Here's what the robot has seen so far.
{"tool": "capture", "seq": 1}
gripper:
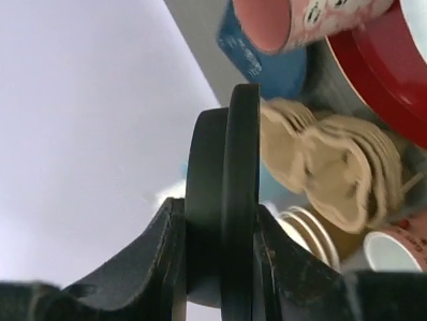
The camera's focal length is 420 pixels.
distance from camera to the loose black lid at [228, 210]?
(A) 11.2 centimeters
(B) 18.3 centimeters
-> (A)
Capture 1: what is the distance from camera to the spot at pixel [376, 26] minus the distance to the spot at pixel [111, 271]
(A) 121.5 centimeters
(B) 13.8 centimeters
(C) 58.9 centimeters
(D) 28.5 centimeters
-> (D)
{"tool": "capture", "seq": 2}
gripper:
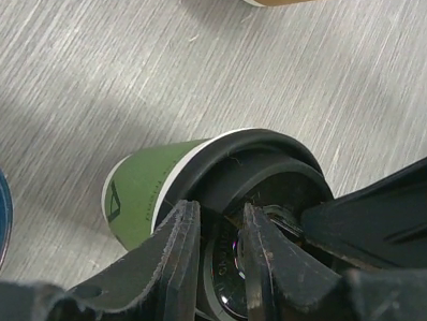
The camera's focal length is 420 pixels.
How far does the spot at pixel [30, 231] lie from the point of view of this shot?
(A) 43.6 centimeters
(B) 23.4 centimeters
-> (B)
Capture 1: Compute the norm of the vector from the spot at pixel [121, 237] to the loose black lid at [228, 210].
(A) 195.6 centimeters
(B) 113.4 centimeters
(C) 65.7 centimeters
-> (C)
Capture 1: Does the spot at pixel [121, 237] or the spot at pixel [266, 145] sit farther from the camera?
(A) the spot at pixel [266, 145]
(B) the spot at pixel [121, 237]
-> (B)
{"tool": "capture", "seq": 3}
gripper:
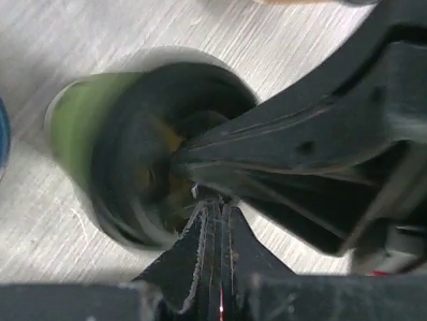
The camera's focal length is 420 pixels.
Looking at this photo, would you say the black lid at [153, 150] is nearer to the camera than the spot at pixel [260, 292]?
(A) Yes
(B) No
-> (B)
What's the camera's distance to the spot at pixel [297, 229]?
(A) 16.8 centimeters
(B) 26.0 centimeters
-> (A)
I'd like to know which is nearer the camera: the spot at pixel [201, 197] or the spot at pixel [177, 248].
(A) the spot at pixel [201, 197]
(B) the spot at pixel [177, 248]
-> (B)
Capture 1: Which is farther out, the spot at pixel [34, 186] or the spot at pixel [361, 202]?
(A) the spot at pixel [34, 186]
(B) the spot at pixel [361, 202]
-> (A)
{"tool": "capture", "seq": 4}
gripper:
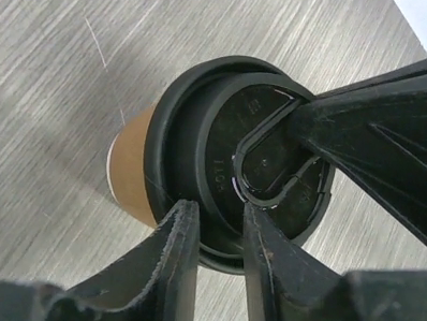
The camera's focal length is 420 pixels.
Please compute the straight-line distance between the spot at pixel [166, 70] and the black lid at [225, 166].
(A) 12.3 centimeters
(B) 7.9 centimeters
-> (A)
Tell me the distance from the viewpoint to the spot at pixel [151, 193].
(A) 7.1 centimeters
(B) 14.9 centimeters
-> (B)
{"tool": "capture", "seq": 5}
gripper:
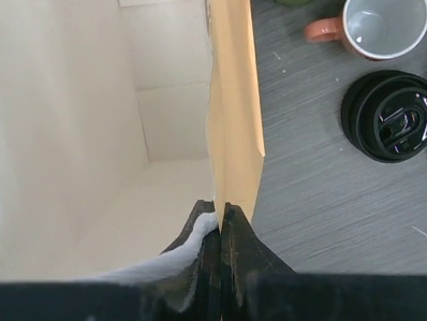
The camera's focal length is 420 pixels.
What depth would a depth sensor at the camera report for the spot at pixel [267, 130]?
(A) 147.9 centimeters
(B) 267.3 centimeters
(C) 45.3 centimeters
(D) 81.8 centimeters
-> (C)
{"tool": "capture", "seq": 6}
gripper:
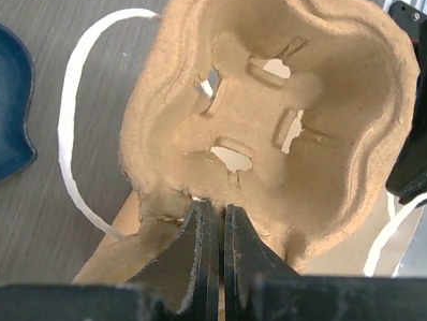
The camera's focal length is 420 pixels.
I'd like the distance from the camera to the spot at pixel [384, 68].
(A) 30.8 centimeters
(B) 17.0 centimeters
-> (B)
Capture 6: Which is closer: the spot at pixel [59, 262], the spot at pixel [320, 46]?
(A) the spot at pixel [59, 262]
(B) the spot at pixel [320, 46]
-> (B)
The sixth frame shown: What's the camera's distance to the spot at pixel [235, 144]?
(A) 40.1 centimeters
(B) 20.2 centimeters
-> (B)
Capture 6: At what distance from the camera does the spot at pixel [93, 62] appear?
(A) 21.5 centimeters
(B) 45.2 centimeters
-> (B)
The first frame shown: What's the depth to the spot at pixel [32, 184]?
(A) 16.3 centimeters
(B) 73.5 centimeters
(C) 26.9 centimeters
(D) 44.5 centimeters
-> (B)
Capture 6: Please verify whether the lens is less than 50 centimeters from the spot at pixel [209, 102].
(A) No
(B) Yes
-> (B)
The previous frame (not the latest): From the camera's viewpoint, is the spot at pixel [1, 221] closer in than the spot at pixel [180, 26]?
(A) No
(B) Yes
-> (B)
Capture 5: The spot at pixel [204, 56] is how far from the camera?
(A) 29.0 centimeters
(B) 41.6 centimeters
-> (B)
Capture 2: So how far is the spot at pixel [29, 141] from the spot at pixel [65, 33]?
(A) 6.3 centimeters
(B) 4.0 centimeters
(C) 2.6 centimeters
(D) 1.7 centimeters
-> (A)
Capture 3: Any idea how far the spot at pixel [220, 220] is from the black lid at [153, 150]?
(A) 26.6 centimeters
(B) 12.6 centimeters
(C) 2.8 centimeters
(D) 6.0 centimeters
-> (D)
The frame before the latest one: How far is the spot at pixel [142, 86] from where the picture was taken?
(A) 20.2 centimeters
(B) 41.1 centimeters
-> (B)
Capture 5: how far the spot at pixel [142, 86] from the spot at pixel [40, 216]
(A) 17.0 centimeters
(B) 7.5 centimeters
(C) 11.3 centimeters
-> (A)
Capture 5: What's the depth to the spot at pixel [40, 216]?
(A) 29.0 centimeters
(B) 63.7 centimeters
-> (A)
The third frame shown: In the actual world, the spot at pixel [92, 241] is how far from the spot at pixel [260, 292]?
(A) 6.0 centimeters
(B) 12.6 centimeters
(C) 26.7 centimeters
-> (C)
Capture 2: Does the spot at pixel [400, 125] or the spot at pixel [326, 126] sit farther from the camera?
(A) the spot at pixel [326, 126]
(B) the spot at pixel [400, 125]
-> (B)
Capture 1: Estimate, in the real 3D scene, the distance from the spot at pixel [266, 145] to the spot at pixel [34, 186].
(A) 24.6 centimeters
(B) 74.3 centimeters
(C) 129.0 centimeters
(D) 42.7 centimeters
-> (D)
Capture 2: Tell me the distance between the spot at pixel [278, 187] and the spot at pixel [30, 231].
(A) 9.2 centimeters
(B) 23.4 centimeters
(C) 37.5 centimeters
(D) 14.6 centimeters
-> (D)
